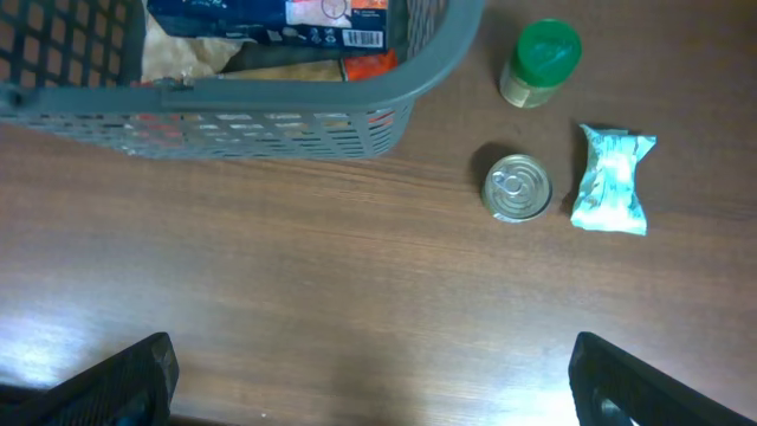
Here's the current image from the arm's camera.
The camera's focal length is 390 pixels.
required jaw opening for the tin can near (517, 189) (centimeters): 7.7
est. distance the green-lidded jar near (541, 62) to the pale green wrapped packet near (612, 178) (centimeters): 15.5
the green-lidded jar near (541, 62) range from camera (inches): 15.7
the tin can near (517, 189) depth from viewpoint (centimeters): 43.8
